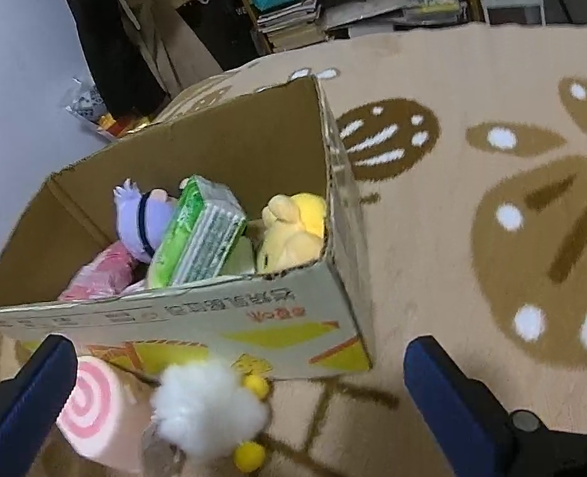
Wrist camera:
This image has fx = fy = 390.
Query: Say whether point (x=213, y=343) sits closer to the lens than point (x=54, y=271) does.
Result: yes
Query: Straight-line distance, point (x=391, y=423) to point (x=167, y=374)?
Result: 12.5cm
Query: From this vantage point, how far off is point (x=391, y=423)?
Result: 18.5cm
